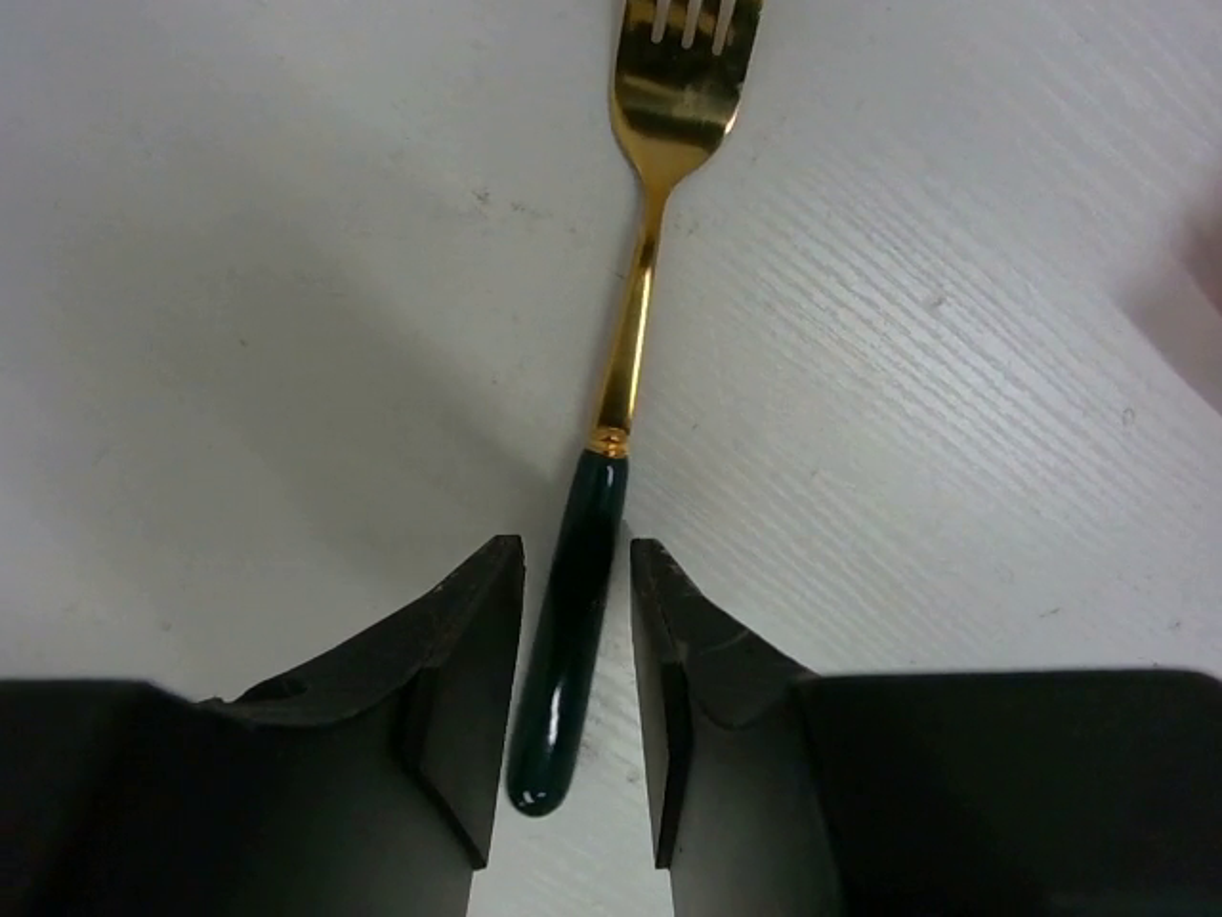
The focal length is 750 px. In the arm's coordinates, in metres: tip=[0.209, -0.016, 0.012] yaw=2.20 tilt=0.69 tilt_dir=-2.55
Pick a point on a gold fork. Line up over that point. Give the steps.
Gold fork: at (684, 48)
Spot straight below the gripper: (586, 547)
Error right in the picture ≈ 0.019 m
Error up in the picture ≈ 0.092 m
Picture right, in the arm's axes = (cos(yaw), sin(yaw)) = (cos(2.20), sin(2.20)) = (-0.589, 0.808)
Picture up, in the arm's axes = (-sin(yaw), cos(yaw)) = (-0.808, -0.589)
Move = error right · picture right + error up · picture up = 0.019 · (-0.589, 0.808) + 0.092 · (-0.808, -0.589) = (-0.086, -0.039) m
Target = tip + move = (0.209, -0.016) + (-0.086, -0.039) = (0.123, -0.055) m
Distance to move = √((-0.086)² + (-0.039)²) = 0.094 m
Lined up already (within 0.02 m)? 0.094 ≥ 0.02, so no
